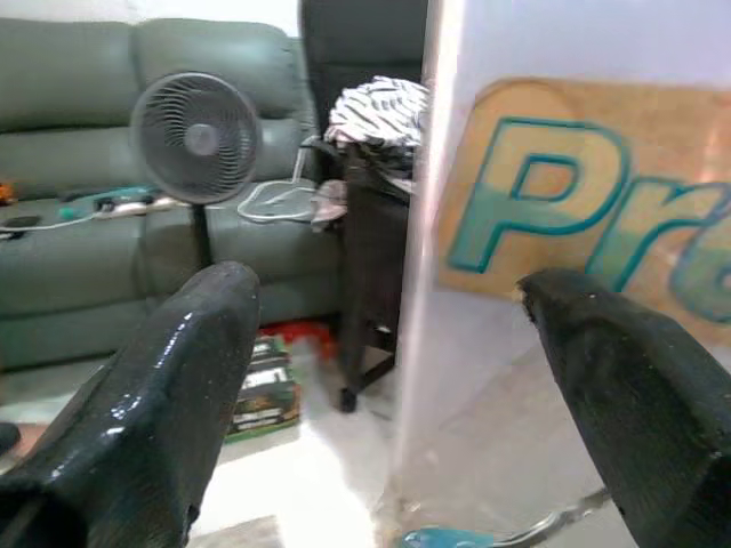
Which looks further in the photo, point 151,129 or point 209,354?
point 151,129

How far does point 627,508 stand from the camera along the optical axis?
7.1cm

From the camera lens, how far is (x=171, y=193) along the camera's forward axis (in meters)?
0.906

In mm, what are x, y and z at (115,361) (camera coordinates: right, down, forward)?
(-34, 13, 64)

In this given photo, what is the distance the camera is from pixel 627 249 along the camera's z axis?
104 millimetres

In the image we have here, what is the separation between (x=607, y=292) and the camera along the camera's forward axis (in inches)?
3.23

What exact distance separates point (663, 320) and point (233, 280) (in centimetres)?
7.3

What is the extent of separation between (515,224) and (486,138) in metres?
0.021

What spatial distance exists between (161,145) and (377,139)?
41.8 cm

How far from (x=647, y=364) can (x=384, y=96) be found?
99.8 cm

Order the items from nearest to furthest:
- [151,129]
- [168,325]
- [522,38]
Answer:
[168,325] → [522,38] → [151,129]

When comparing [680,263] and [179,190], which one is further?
[179,190]

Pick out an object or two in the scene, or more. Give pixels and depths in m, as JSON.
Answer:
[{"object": "standing fan", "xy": [195, 133], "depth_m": 0.907}]

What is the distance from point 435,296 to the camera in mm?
121

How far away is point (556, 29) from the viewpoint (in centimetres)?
9.5

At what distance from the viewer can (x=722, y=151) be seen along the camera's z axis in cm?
9.5

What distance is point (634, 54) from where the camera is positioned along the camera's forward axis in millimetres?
93

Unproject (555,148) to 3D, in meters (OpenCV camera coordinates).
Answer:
(0.042, -0.026, 0.101)
